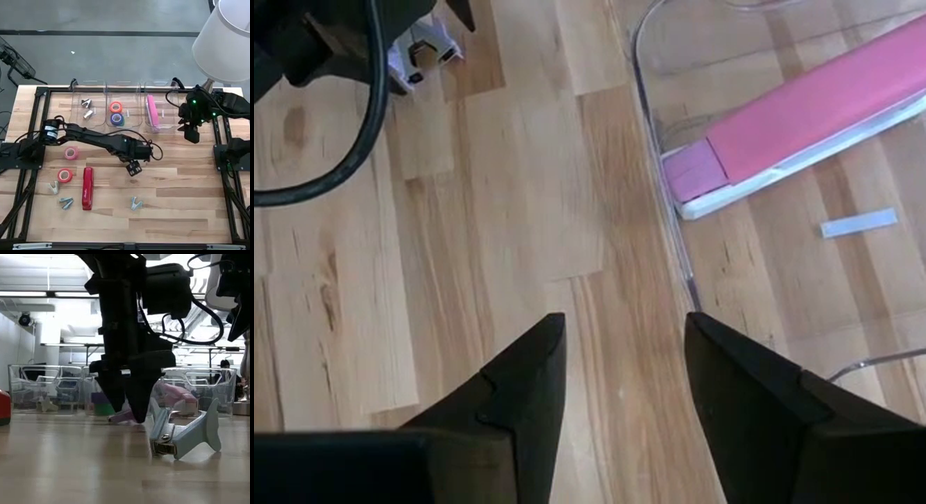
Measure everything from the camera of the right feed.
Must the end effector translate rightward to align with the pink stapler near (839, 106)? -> Yes.
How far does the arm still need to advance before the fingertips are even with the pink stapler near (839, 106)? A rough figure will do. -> About 0.13 m.
